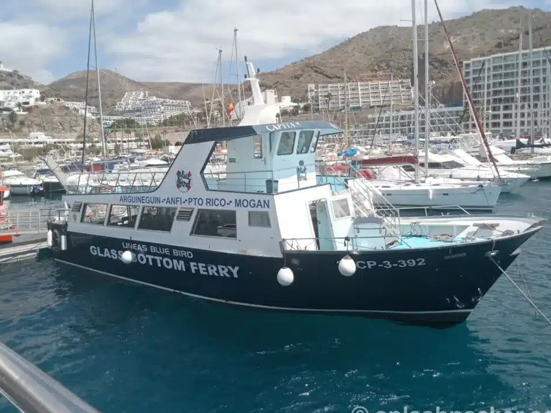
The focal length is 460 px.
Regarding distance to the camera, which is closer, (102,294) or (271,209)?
(271,209)

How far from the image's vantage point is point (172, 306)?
13.2 m

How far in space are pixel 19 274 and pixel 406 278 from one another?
46.8ft

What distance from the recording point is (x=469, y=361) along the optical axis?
979 cm

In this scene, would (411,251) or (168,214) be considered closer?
(411,251)

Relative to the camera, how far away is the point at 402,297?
34.8 ft

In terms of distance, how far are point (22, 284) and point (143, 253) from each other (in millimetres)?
5578

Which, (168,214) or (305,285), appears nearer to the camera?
(305,285)

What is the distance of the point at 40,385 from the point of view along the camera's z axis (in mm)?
1227

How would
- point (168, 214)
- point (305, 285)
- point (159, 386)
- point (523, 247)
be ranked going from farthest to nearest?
point (523, 247), point (168, 214), point (305, 285), point (159, 386)

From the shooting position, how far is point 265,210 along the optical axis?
11.2m

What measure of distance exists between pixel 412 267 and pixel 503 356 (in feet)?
8.99

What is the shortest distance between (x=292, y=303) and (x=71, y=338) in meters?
5.58

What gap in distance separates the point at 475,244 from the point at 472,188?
64.9ft

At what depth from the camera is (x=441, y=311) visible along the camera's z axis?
10.8 metres

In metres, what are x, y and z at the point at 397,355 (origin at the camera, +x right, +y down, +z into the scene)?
(2.65, 3.24, 10.05)

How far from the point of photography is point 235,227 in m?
11.9

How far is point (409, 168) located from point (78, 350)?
3314cm

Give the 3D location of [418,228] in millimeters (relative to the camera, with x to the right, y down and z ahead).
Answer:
(4083, 636, 13236)

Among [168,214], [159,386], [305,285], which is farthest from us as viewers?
[168,214]

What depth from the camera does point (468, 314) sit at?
35.5 ft

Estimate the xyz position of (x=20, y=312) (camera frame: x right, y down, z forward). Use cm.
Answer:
(-737, 308, 1350)

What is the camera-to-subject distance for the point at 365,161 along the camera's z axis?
37.4 metres
